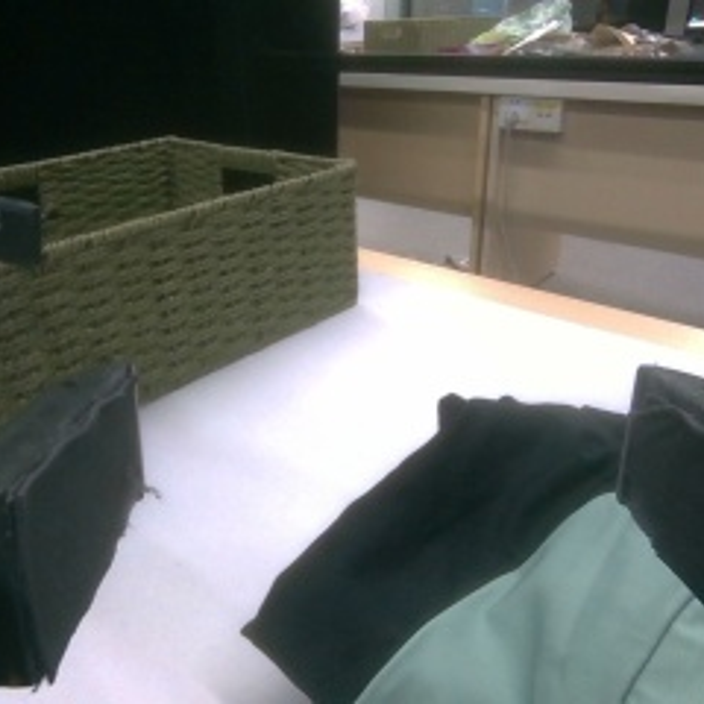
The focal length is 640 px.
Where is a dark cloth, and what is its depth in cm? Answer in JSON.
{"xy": [462, 511], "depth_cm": 25.5}
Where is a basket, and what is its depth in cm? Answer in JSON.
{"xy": [200, 262], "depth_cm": 42.5}
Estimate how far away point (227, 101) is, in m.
0.931
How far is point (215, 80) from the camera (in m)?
0.905
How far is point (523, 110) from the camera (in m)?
1.453
